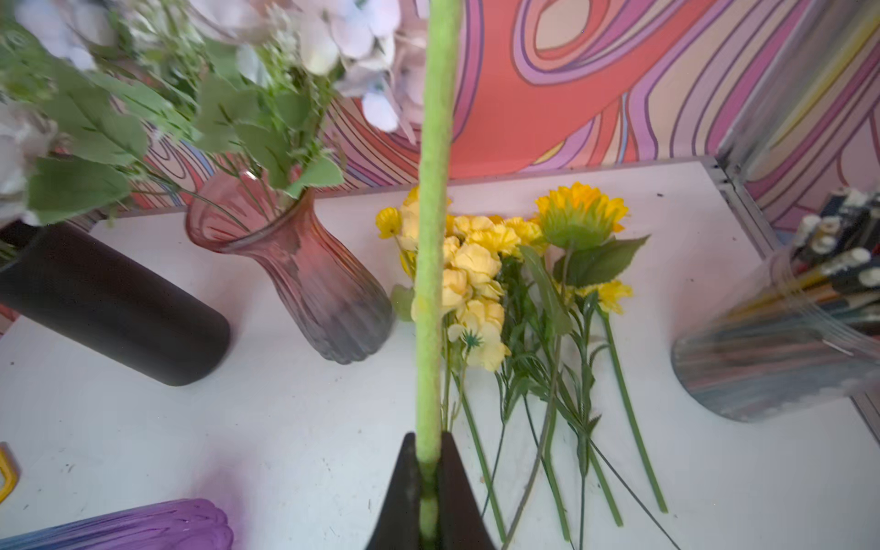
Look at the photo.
estimated depth of the pencil jar at pixel [786, 352] - 0.198 meters.
gripper-closest of the amber vase at pixel [273, 241] and the purple vase at pixel [178, 524] - The amber vase.
fingertip-to-stem at pixel [612, 346] distance - 0.302 meters.
the pencil jar at pixel [786, 352] side-to-side offset from the gripper axis - Right 0.232 meters.
